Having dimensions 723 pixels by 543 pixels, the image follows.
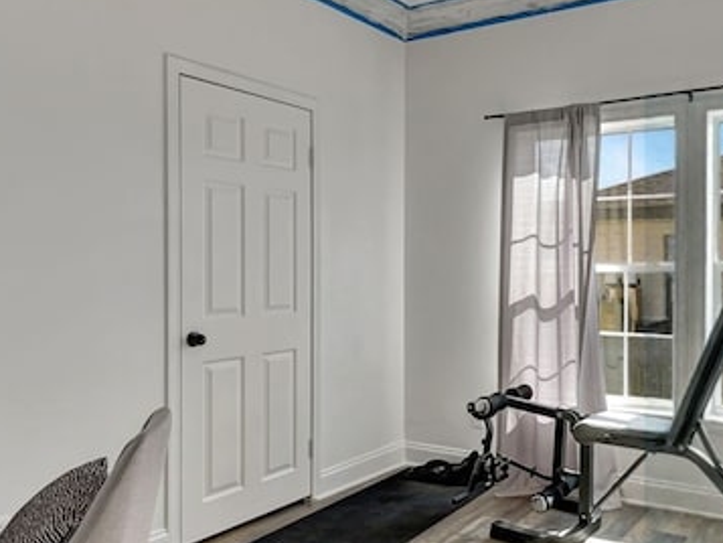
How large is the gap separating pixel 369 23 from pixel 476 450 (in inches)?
103

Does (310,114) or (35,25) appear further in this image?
(310,114)

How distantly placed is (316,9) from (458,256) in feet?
5.37

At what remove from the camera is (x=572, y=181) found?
3580 mm

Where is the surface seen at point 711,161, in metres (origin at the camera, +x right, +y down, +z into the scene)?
(1.76, -0.55, 3.27)

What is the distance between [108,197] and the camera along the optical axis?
281cm

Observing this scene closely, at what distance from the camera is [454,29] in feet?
13.5

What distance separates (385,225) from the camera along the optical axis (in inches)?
168

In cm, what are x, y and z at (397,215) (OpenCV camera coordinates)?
(24, -36, 435)

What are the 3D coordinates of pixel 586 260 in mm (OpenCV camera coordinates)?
(1199, -60, 3544)

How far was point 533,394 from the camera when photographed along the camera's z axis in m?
3.66

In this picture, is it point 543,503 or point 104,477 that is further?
point 543,503

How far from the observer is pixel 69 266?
2.69 m

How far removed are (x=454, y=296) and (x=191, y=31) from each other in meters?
2.11

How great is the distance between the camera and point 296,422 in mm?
3672

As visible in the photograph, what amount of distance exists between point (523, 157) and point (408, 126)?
0.90 meters

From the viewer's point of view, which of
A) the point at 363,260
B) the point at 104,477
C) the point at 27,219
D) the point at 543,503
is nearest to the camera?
the point at 104,477

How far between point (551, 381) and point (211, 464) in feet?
5.85

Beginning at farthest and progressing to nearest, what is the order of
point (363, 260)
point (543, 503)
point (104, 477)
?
point (363, 260), point (543, 503), point (104, 477)

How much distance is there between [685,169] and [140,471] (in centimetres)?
294

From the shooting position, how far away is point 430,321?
4292mm

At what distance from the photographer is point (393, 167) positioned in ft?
14.1

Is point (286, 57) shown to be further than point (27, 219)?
Yes
